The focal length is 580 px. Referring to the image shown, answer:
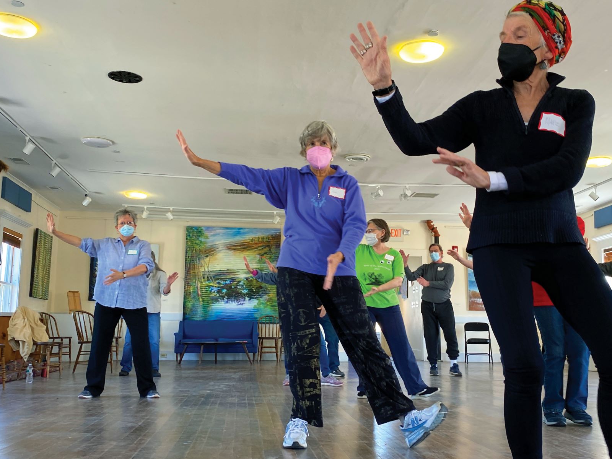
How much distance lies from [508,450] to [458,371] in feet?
16.6

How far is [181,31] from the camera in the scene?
4.75m

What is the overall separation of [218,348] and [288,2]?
8.36 meters

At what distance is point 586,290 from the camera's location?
136 cm

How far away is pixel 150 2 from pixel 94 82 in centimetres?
176

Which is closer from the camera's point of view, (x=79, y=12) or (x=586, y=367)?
(x=586, y=367)

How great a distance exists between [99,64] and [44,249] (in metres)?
6.53

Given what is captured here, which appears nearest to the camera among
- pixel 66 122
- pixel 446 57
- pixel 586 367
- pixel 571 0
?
pixel 586 367

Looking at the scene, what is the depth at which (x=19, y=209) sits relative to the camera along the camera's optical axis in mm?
9638

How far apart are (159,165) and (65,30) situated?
12.8 feet

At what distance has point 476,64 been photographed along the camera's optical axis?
17.3ft

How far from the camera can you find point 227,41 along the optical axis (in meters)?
4.92

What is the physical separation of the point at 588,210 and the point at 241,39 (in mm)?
8999

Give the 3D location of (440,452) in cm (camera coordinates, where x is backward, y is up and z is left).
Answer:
(-248, -96, -58)

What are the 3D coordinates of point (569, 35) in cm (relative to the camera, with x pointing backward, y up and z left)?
(-158, 53, -72)

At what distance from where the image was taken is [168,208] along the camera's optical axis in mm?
11673

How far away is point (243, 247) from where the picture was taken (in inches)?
486

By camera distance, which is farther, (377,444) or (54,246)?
(54,246)

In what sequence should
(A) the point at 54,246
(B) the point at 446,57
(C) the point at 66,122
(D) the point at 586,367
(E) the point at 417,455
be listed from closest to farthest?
1. (E) the point at 417,455
2. (D) the point at 586,367
3. (B) the point at 446,57
4. (C) the point at 66,122
5. (A) the point at 54,246

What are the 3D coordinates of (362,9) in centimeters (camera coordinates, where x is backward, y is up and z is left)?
(-436, 165, -42)

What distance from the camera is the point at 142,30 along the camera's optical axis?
15.6 feet

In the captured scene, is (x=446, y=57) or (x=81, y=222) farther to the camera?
(x=81, y=222)

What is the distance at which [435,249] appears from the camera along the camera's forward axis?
7885 millimetres
